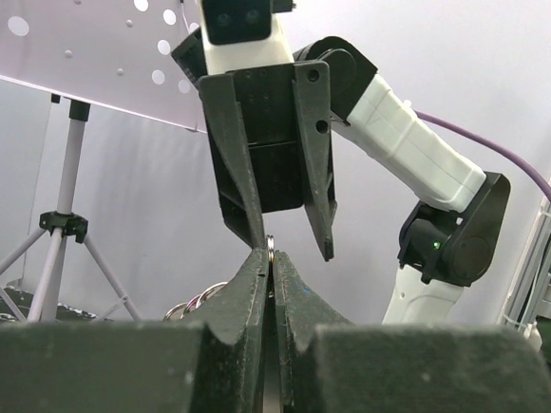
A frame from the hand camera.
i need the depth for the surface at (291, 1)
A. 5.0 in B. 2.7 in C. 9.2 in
C. 9.2 in

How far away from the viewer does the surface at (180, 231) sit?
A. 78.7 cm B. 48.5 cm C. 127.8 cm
A. 78.7 cm

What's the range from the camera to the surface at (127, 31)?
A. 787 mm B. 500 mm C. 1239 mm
B. 500 mm

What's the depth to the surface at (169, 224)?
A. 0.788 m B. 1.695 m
A. 0.788 m

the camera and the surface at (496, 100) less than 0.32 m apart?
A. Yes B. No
B. No

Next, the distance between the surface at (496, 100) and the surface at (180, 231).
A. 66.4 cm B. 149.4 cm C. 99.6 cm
A. 66.4 cm

